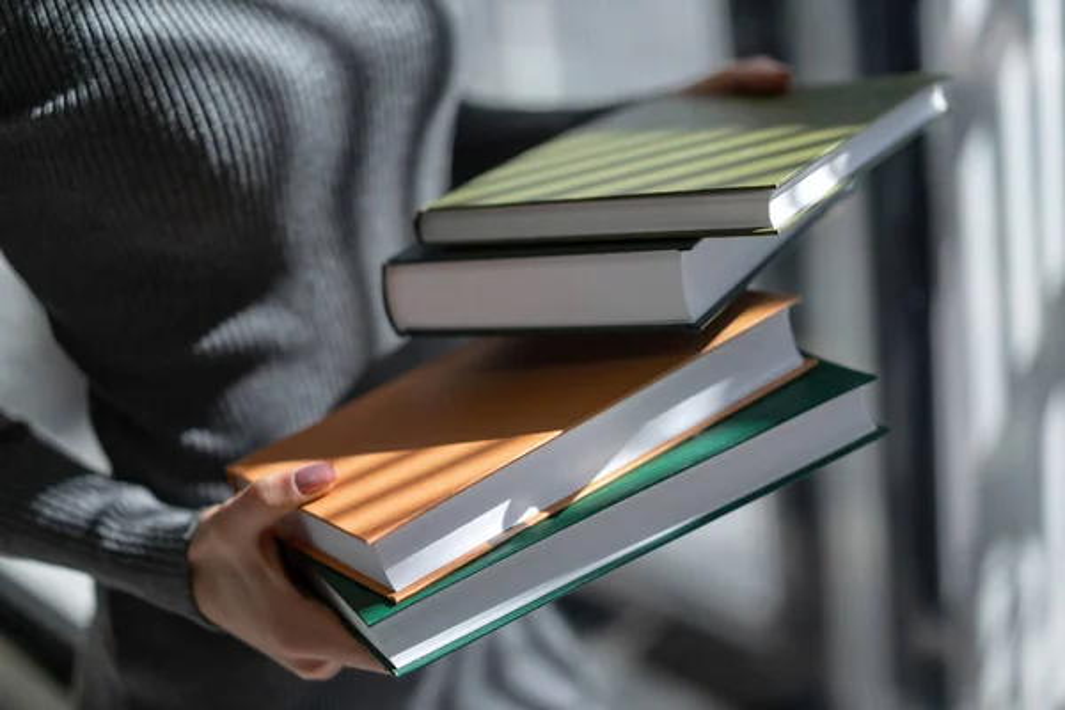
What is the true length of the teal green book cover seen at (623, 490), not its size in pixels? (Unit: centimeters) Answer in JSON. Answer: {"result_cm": 22.4}
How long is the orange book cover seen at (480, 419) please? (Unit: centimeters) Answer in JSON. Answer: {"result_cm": 23.1}
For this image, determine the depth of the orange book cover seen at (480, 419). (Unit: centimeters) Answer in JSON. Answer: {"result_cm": 80.7}
